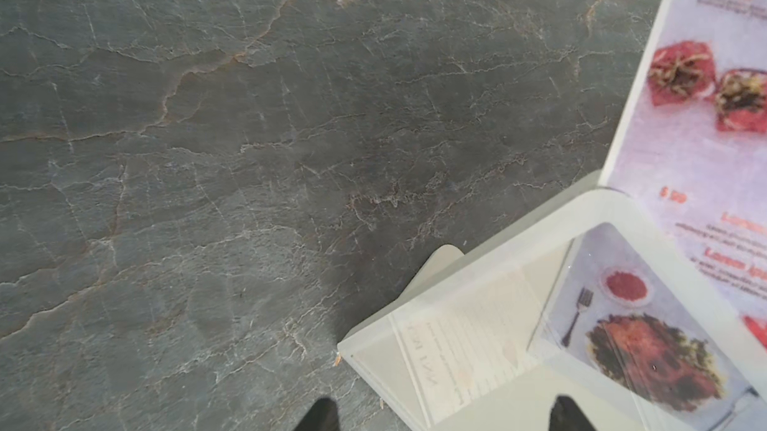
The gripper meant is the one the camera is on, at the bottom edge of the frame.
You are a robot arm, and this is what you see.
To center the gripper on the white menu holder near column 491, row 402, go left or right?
Right, that's it.

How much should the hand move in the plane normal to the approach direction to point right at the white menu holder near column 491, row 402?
Go 25 millimetres to the right and 94 millimetres down.

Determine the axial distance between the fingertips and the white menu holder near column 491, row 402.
Estimated 76 millimetres.

